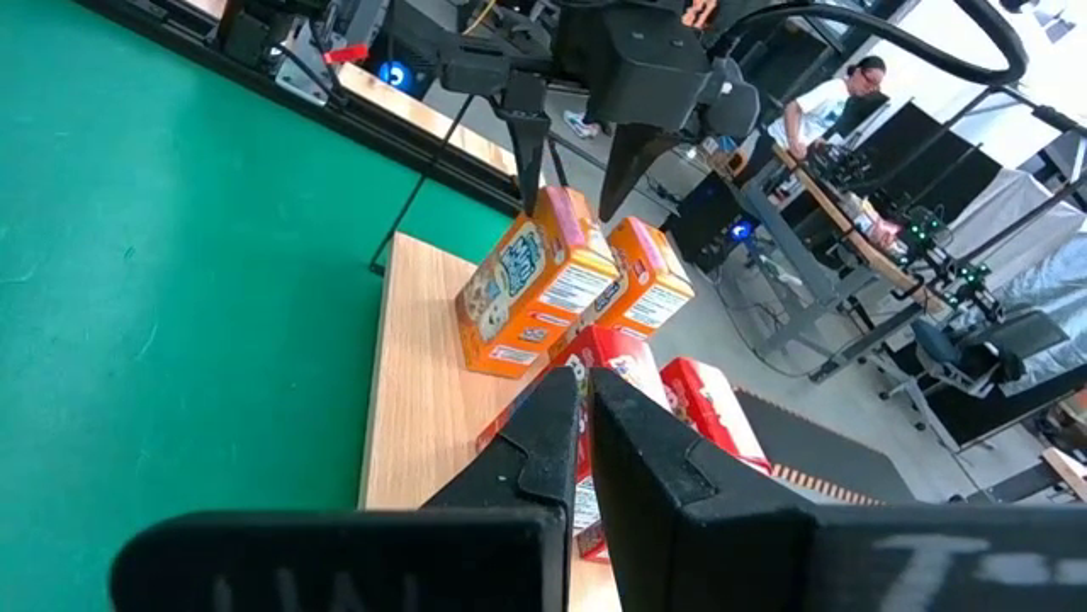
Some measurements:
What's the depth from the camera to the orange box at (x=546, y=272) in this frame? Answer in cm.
roughly 36.2 centimeters
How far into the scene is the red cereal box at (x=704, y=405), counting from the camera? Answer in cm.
roughly 30.3 centimeters
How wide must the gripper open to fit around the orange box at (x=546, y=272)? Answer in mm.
roughly 77 millimeters
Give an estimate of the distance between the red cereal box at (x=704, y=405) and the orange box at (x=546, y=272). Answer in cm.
roughly 12.9 centimeters
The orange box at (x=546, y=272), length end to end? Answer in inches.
roughly 5.2 inches
